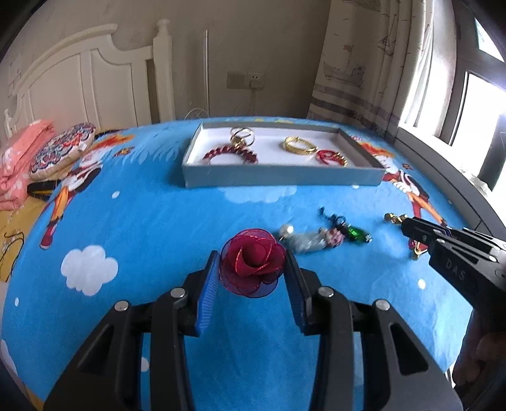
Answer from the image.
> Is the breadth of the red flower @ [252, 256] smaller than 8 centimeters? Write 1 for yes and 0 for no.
1
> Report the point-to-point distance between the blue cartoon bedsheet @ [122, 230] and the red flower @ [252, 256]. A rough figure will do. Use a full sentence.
In the real scene, the blue cartoon bedsheet @ [122, 230] and the red flower @ [252, 256] are separated by 16 centimeters, point to point.
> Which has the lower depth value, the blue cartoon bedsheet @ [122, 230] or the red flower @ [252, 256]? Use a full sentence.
Between the blue cartoon bedsheet @ [122, 230] and the red flower @ [252, 256], the one more in the foreground is the red flower.
